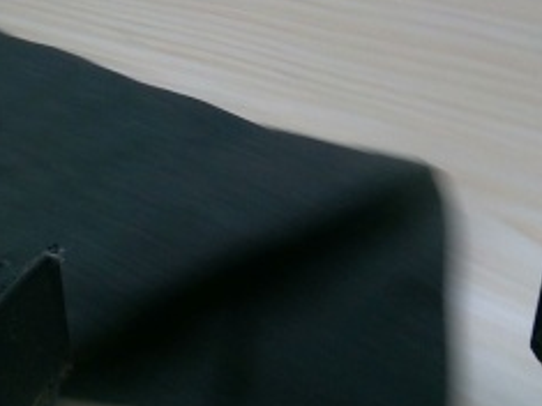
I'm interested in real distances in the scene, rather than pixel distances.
From the spot at pixel (330, 243) to the spot at pixel (294, 35) it is 12.3 cm.
The depth of the spot at pixel (100, 38) exceeds that of the spot at pixel (300, 160) by 5.9 cm.
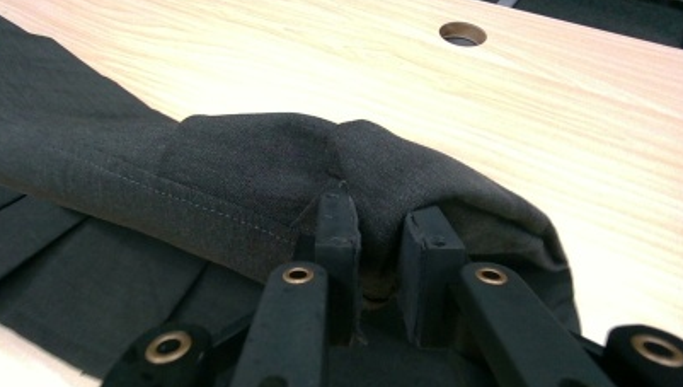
From the spot at pixel (629, 236) to the spot at pixel (114, 17) it is 52.1 cm.
The depth of the spot at pixel (510, 53) exceeds that of the spot at pixel (390, 113) by 5.8 cm.
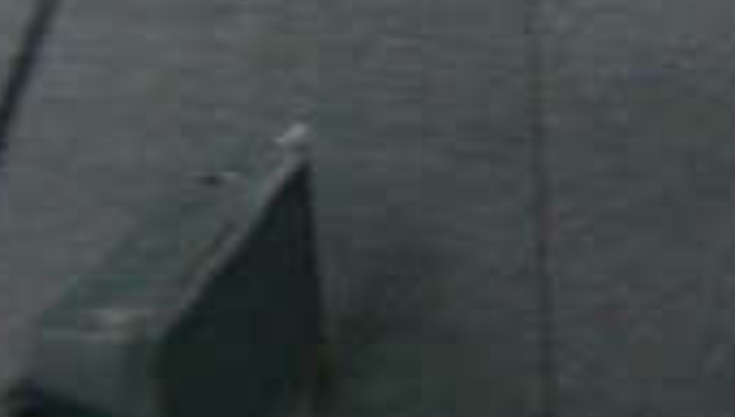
From the spot at pixel (599, 122) to the spot at pixel (191, 126) it is 5.2 cm.
